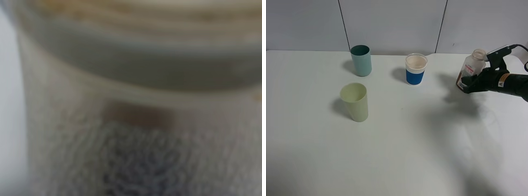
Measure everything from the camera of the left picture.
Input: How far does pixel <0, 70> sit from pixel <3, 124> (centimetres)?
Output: 4.6
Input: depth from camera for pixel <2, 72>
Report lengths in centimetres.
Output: 18.5
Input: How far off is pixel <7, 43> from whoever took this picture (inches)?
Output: 7.9
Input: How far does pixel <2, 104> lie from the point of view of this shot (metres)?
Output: 0.171
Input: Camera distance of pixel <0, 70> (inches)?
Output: 7.3
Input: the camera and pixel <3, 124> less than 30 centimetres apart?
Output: Yes
